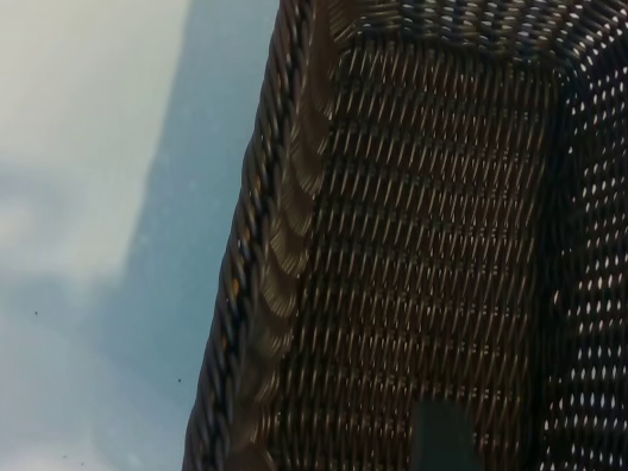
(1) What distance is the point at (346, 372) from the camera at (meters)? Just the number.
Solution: 0.286
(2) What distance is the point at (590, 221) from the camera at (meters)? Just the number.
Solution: 0.297
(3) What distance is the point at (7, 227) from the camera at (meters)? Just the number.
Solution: 0.303
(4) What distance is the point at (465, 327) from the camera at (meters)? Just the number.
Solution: 0.297
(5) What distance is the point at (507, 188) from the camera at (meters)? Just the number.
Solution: 0.314
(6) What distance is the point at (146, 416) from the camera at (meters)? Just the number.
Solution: 0.289
